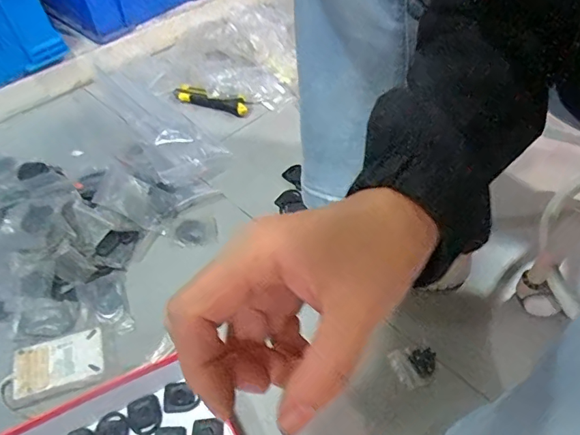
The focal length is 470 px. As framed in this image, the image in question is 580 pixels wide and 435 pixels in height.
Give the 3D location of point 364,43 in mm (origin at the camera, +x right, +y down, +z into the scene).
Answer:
(67, -152, 420)

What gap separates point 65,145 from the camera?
0.869 metres

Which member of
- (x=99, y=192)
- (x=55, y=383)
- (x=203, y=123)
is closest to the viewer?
(x=55, y=383)

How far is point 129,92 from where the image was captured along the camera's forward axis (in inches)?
35.88

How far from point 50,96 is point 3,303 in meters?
0.404

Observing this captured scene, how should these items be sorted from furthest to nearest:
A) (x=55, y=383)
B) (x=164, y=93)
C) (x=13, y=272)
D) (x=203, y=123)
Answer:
(x=164, y=93), (x=203, y=123), (x=13, y=272), (x=55, y=383)

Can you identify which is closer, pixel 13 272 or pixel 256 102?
pixel 13 272

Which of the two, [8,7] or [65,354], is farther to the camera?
[8,7]

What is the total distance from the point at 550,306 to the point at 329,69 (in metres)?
0.388

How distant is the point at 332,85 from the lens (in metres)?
0.466

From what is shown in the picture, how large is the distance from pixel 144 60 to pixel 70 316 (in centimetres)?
53.3

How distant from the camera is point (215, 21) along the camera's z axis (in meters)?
0.990

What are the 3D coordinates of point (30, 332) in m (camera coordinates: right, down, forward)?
(-0.292, 0.132, 0.562)

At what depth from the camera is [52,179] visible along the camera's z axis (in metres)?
0.705

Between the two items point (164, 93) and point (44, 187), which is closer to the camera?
point (44, 187)

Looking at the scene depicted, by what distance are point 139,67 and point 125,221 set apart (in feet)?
1.321

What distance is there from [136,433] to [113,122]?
59.7 cm

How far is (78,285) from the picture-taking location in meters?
0.602

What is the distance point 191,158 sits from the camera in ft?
2.390

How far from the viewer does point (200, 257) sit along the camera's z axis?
0.665 meters

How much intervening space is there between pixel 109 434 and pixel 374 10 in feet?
1.569

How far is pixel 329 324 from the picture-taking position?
0.168m

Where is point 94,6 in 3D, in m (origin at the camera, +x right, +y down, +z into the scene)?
(-0.312, -0.339, 0.823)
